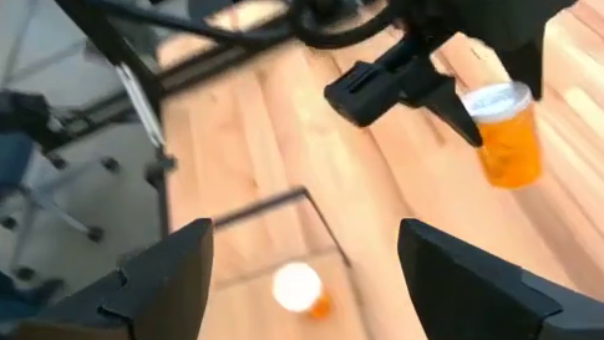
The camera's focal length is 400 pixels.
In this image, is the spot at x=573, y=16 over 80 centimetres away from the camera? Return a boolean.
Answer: False
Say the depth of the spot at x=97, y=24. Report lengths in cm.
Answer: 62.2 centimetres.
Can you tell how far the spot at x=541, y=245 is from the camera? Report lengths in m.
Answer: 0.450 metres.
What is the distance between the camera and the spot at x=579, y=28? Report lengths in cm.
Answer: 58.1 centimetres.
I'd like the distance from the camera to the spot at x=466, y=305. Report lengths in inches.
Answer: 3.1 inches.
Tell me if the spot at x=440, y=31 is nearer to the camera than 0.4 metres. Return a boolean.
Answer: True
